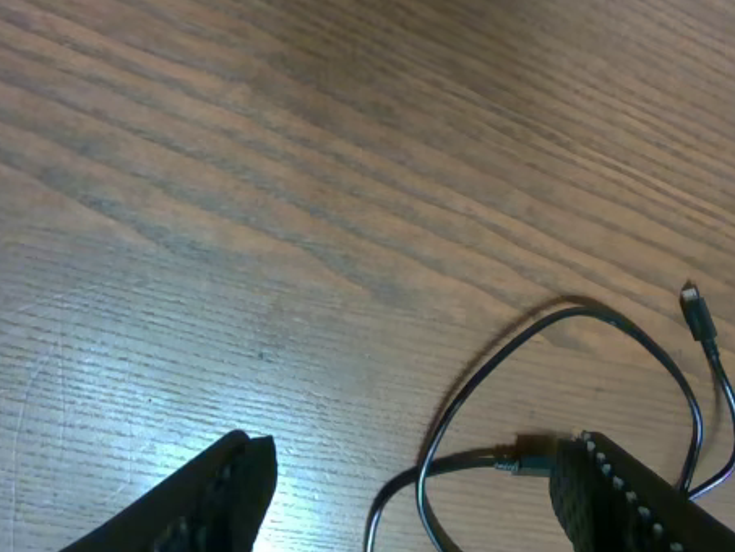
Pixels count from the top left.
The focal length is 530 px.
Q1. Depth reading at the spot at pixel (481, 127)?
A1. The camera is 0.226 m from the spot at pixel (481, 127).

Q2. Give me the range from the camera to the spot at pixel (335, 304).
A2. It's 0.228 m away.

Q3. Range to the spot at pixel (26, 137)?
A3. It's roughly 0.198 m from the lens.

Q4. What's the z-distance of the spot at pixel (716, 23) from the camera?
A4. It's about 0.239 m away.

Q5. Compute the norm of the vector from the spot at pixel (320, 495) to the spot at pixel (481, 127).
A5. Close to 0.179 m.

Q6. I'd like the distance from the camera to the spot at pixel (508, 187).
A6. Looks like 0.233 m.

Q7. What's the depth to the spot at pixel (320, 495)?
A7. 0.241 m from the camera.

Q8. how far away is the spot at pixel (193, 354) from the camera in this shot
A8. Roughly 0.221 m.

